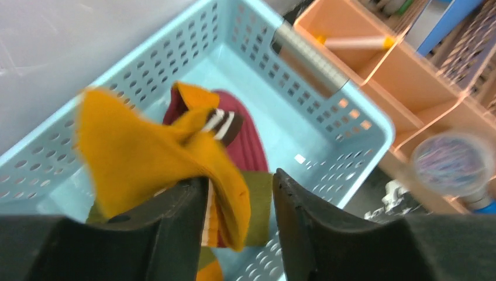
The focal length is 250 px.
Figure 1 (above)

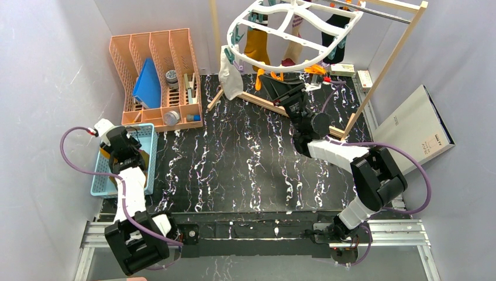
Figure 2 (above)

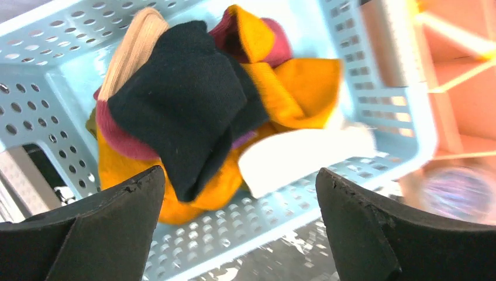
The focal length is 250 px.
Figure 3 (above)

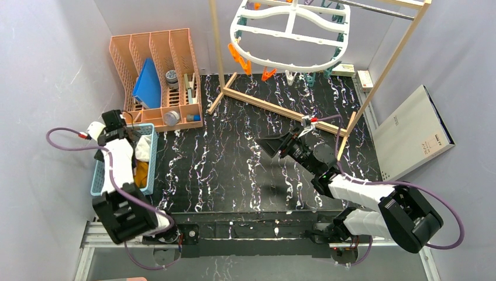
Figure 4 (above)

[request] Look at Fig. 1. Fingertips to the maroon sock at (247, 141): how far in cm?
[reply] 12.5cm
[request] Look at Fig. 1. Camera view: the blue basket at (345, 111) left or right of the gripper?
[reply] right
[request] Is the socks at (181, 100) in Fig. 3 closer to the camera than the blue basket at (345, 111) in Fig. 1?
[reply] yes
